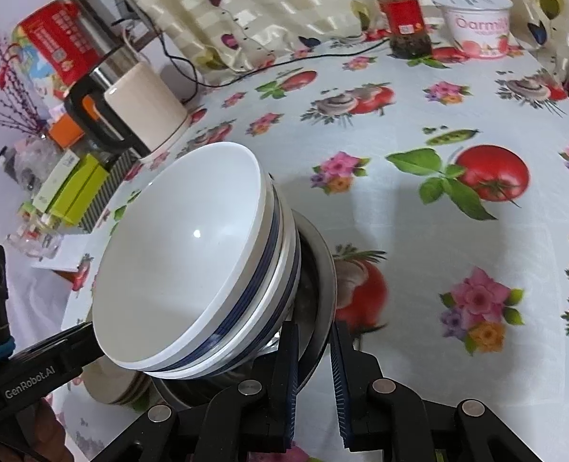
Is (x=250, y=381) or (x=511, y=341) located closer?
(x=250, y=381)

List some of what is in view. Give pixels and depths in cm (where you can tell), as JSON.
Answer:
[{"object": "red-lid jar", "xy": [402, 12], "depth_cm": 28.7}, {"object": "white bowls", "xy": [185, 264], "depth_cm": 15.5}, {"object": "yogurt tub", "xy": [478, 24]}]

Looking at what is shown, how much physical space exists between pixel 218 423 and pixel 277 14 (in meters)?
0.590

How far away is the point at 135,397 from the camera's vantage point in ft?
0.711

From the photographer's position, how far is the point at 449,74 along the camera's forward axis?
11.38 inches

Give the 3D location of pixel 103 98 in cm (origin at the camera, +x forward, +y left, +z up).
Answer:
(42.6, 33.7, 24.9)

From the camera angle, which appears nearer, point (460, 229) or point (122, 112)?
point (460, 229)

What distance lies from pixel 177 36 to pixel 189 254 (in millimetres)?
547

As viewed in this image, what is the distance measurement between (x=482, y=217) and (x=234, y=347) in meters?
0.189

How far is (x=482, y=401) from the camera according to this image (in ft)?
0.384

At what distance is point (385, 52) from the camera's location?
387 mm

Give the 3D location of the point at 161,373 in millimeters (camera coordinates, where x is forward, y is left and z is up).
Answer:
(97, 49, -54)

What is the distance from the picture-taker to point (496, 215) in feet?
0.569

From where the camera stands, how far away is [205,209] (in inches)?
5.97

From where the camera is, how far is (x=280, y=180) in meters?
0.303

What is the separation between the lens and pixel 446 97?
26.6 cm

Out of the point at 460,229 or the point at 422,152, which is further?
the point at 422,152

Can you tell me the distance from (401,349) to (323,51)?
52.6cm
